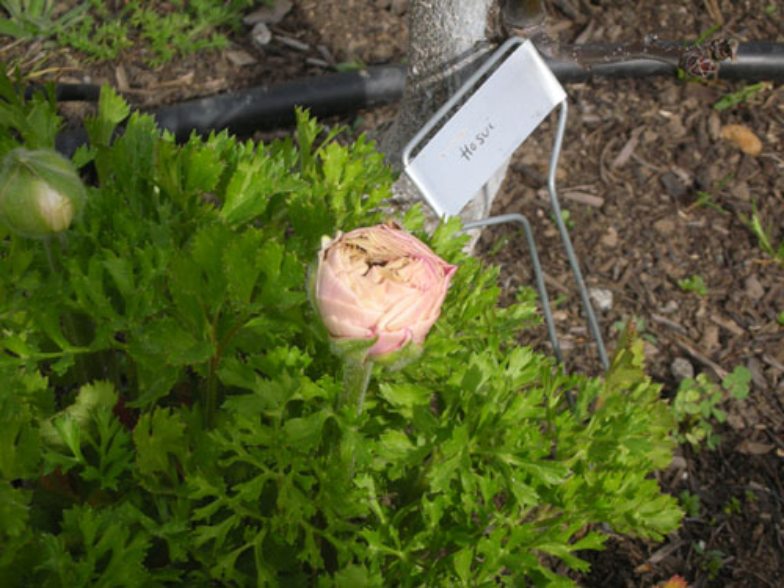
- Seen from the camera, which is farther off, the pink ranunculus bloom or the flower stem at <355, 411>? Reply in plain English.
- The flower stem is deeper.
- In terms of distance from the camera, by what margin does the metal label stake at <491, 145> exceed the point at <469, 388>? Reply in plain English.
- Looks like 12.3 centimetres.
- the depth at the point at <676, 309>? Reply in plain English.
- Its depth is about 102.8 centimetres.
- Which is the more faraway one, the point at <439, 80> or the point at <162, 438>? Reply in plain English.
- The point at <439, 80>, I'd say.
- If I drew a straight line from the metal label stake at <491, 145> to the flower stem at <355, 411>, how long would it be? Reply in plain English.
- roughly 21.1 centimetres
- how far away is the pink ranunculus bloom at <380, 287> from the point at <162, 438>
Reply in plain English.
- 14.8 centimetres or so.
